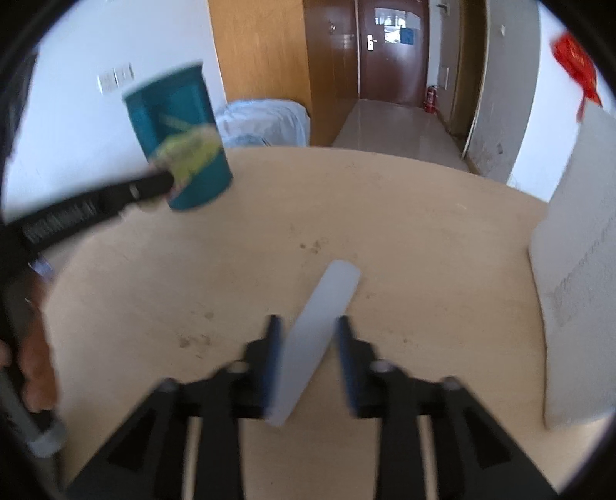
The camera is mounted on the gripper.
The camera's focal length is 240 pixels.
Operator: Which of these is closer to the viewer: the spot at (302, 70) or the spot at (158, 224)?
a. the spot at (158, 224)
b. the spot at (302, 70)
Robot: a. the spot at (158, 224)
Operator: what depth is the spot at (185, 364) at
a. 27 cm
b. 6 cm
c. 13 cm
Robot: c. 13 cm
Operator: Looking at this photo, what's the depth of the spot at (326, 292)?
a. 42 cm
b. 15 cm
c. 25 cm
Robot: b. 15 cm
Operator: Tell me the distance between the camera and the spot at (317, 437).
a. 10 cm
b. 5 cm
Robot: a. 10 cm
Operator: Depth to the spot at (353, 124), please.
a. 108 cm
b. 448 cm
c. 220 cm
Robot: c. 220 cm
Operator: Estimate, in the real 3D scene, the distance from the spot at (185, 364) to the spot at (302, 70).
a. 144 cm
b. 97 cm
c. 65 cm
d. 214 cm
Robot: a. 144 cm
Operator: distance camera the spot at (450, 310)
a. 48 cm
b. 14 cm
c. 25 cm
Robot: b. 14 cm
